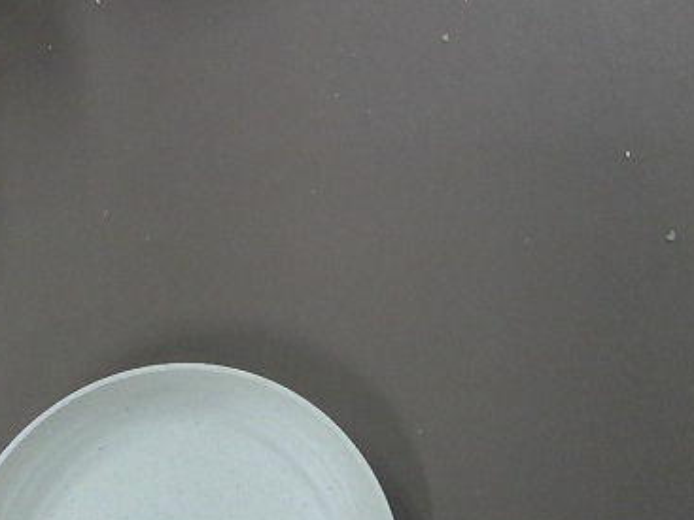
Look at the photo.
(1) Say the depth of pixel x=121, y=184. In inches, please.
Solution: 17.0 inches.
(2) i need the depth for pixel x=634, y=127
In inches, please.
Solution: 19.0 inches.
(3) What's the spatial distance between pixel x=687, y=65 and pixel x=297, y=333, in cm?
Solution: 25.9 centimeters.
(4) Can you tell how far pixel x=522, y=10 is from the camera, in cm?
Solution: 48.6 centimeters.
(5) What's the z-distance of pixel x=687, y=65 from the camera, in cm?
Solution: 49.5 centimeters.
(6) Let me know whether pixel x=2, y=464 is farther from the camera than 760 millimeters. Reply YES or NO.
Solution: NO.
